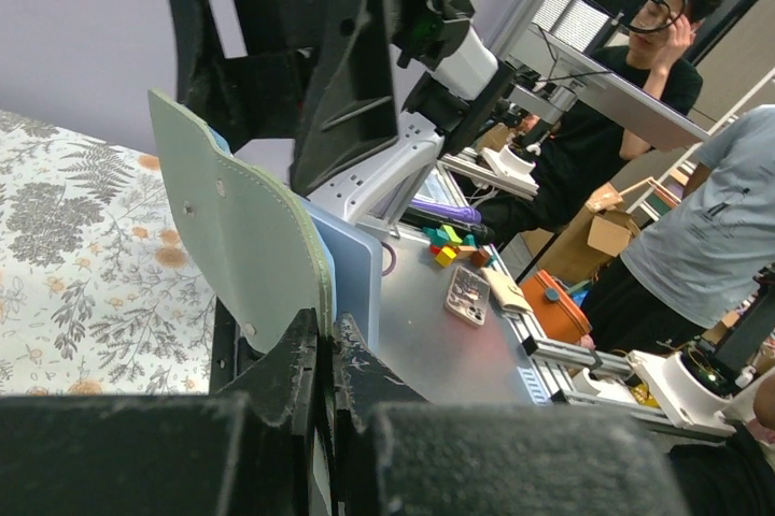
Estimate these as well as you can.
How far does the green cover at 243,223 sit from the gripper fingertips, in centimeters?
4.2 cm
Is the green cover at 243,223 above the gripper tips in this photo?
yes
